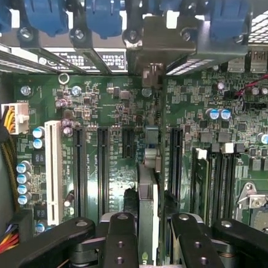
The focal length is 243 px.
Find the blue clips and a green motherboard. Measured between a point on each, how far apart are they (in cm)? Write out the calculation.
Blue clips: at (104, 9), depth ~ 7.9 cm
Green motherboard: at (113, 105), depth ~ 20.4 cm
Gap in the image plane ~ 2.4 cm
Depth gap = 20.4 - 7.9 = 12.5 cm
Total distance = sqrt(gap in the image plane**2 + depth gap**2) = sqrt(2.4**2 + 12.5**2) = 12.7 cm
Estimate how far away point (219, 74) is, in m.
0.202
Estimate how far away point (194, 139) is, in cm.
20.9
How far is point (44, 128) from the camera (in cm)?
20.2
